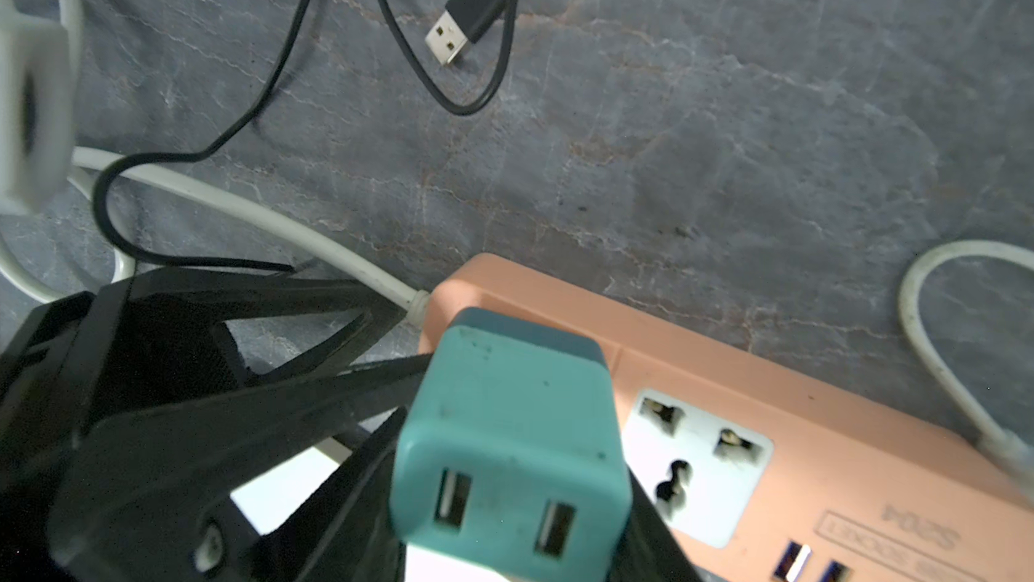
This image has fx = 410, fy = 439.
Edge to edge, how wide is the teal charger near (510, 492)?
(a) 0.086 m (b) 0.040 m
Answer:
(b)
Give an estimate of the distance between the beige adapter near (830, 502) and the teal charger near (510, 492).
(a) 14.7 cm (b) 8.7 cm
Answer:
(b)
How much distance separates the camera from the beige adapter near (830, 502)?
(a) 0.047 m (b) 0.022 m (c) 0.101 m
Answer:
(c)
